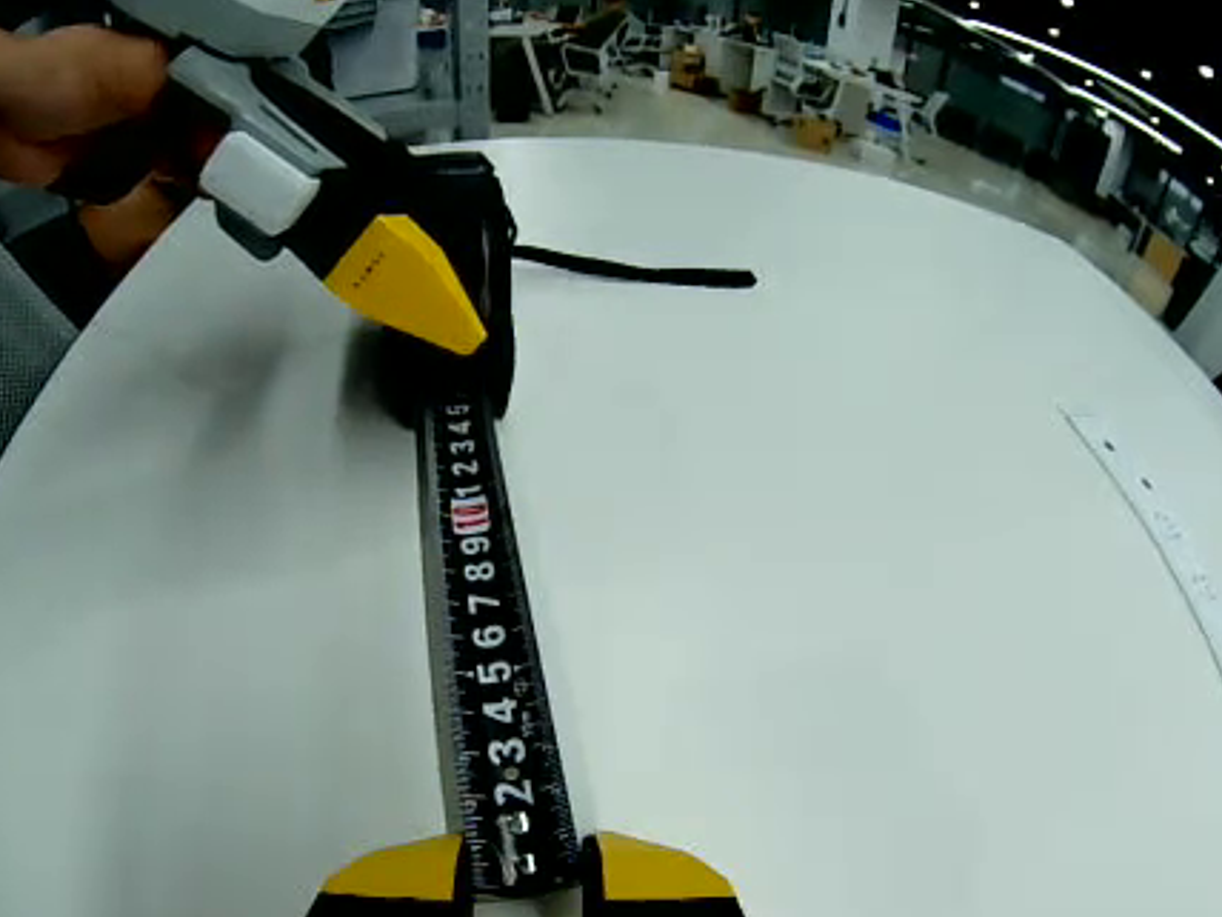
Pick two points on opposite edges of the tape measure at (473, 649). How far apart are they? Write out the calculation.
Actual span ≈ 2.5 cm
Edges: (434, 658), (535, 637)
Apparent span = √((535 − 434)² + (658 − 637)²) = 103 px
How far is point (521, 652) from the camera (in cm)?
14.0
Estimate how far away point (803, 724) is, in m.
0.147
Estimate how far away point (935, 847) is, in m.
0.123
